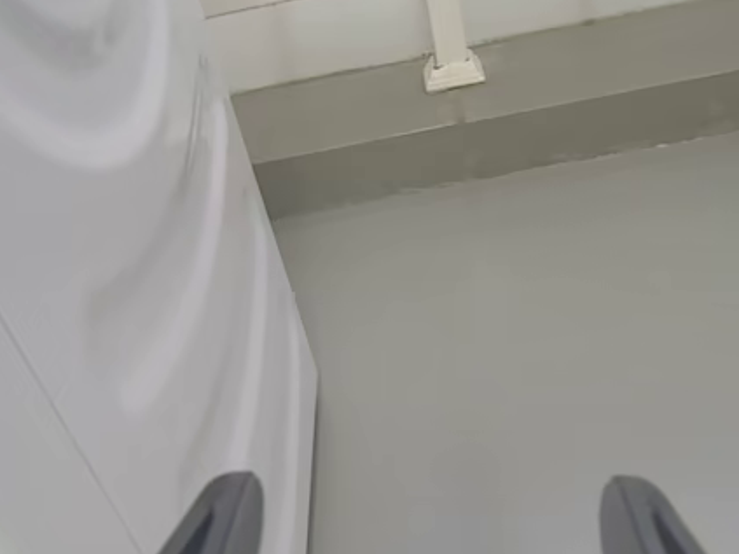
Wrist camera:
Say which is nearer to the lens: the spot at pixel (577, 151) or the spot at pixel (456, 399). -> Pretty sure it's the spot at pixel (456, 399).
What's the range from the camera to the spot at pixel (428, 65)? No need to be exact. -> I'd say 46 in.
Okay, how far behind the spot at pixel (561, 369) does the spot at pixel (470, 90) sit? No need to be exact. -> 15 in.
Does the spot at pixel (4, 72) fall at a range of less than 8 in from the camera? Yes or no? -> no
What depth would a depth sensor at the camera report for the spot at pixel (91, 394)? No need to be exact. -> 13 in, roughly.
